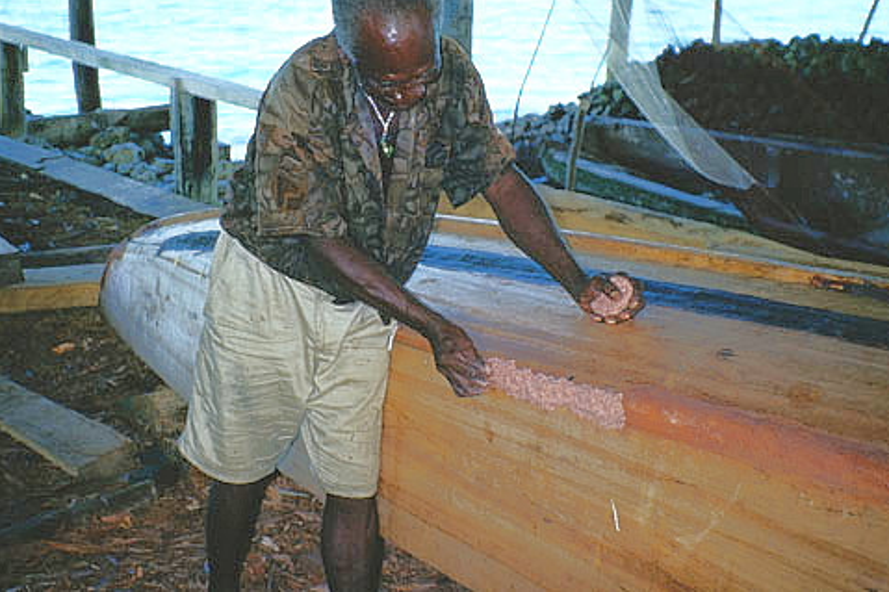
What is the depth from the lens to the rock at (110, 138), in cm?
892.2
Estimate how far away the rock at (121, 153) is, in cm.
848.4
